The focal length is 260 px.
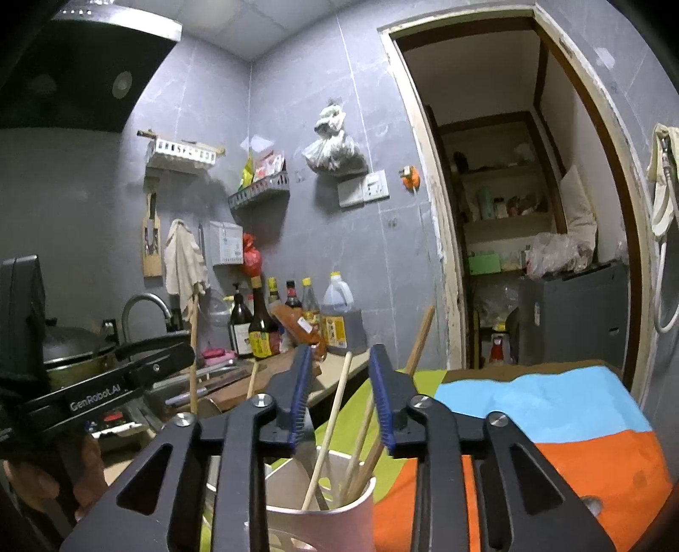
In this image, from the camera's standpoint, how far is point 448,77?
4.330 ft

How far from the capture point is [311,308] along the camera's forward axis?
0.91 m

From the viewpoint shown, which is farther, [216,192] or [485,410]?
[216,192]

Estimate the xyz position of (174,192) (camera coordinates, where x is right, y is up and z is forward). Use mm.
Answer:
(-583, 329, 764)

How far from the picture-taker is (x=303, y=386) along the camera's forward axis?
0.09 m

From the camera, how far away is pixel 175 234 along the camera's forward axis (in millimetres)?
744

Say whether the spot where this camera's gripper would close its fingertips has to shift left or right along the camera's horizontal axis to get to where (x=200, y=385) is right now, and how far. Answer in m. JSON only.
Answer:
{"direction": "left", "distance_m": 0.376}

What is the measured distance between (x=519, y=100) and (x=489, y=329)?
179.8 centimetres

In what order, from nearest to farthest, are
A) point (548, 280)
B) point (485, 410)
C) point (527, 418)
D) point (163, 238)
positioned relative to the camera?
1. point (527, 418)
2. point (485, 410)
3. point (163, 238)
4. point (548, 280)

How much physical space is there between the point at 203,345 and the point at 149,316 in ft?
0.73

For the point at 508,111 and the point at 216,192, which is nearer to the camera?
the point at 216,192

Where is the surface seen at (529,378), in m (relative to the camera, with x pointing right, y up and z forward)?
(0.328, -0.161, 0.334)

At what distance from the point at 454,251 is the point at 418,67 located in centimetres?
150.2

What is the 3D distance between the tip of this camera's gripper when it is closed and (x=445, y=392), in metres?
0.34

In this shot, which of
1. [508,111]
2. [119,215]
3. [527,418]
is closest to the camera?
[527,418]

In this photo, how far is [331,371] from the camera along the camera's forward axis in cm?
64.3

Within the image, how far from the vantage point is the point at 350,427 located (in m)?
0.34

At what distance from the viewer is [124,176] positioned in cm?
59.2

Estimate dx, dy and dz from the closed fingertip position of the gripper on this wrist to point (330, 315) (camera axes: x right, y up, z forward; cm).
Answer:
(-1.9, -5.9, 65.3)

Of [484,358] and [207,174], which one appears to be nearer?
[207,174]

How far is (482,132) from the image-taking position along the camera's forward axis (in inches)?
62.44

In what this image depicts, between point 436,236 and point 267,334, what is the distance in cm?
57.7

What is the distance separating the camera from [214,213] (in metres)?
0.92

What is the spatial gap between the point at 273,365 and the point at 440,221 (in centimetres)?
59.8

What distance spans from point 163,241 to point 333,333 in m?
0.64

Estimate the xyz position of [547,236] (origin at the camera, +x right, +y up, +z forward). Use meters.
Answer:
(1.004, 0.225, 0.932)

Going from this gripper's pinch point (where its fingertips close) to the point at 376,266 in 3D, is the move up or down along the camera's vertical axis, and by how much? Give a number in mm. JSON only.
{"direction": "up", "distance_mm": 91}
